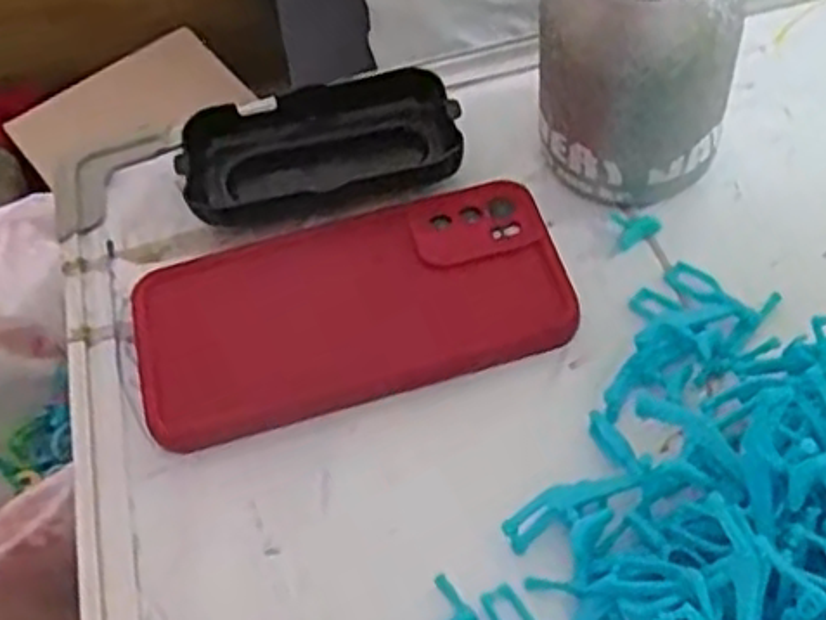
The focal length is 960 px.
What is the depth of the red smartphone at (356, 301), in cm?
36.6
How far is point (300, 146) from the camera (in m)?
0.387
